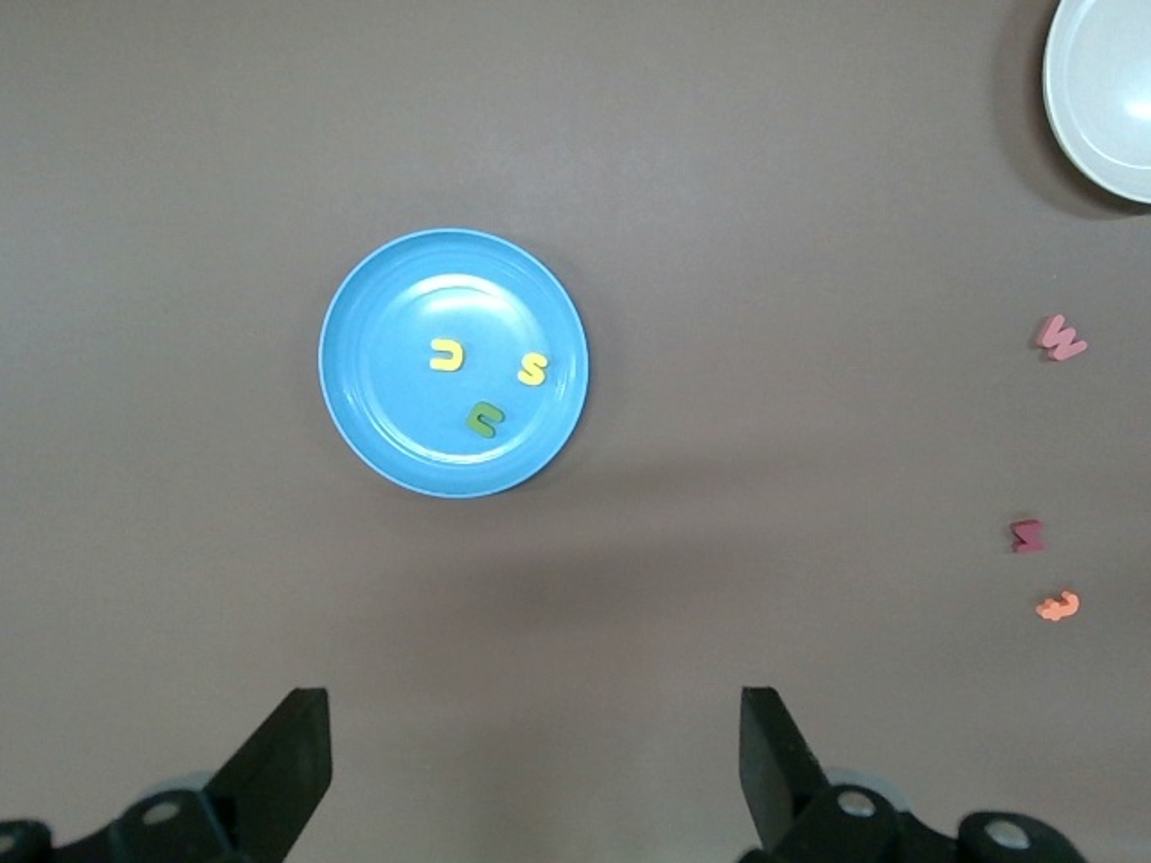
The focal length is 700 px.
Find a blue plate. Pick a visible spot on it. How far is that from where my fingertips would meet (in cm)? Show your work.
Where the fingertips would meet: at (537, 702), depth ≈ 16.4 cm
Blue plate: at (454, 342), depth ≈ 52.3 cm
Ahead = object depth - fingertip depth = 52.3 - 16.4 = 35.9 cm
Right of the fingertips ≈ -8.5 cm
Down from the fingertips ≈ -13.5 cm
Distance = √(ahead² + right² + down²) = √(35.9² + (-8.5)² + (-13.5)²) = 39.3 cm
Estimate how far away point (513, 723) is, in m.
0.58
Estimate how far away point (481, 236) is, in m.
0.49
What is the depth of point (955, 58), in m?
0.50
